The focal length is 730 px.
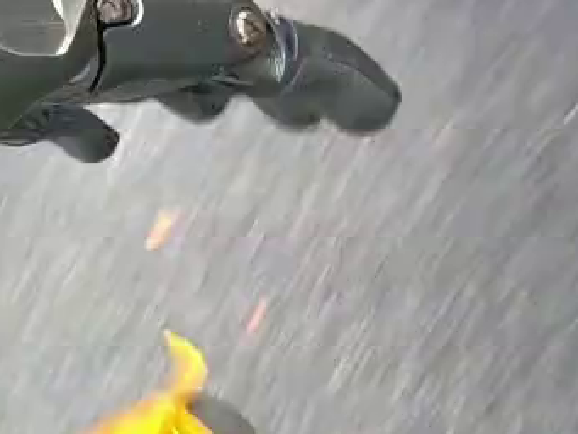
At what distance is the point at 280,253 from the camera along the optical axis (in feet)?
2.507

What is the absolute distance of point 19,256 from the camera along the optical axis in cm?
103.7

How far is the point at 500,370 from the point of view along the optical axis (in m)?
0.586

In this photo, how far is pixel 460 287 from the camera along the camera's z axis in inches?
25.12

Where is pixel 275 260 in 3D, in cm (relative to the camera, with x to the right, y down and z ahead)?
(-1.6, 4.7, 76.5)

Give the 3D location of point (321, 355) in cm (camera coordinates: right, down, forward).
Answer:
(2.9, 13.1, 68.2)

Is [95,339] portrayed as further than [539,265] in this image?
Yes

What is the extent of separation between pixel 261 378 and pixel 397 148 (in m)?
0.264

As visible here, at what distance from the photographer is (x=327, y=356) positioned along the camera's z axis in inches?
26.62

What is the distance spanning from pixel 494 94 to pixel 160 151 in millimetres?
436

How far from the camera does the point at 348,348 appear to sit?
26.30 inches

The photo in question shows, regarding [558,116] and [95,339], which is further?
[95,339]

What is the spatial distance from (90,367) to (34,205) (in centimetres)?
33.3

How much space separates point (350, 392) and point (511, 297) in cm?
15.9

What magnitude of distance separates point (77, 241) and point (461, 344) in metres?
0.568

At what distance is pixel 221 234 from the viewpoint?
0.826 m

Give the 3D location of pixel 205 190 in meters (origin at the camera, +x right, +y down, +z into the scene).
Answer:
(-0.101, -0.030, 0.872)

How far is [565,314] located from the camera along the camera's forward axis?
1.901 ft

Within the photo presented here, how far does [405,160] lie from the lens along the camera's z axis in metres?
0.732

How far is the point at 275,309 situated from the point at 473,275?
7.92 inches

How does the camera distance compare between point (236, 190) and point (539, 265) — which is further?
point (236, 190)
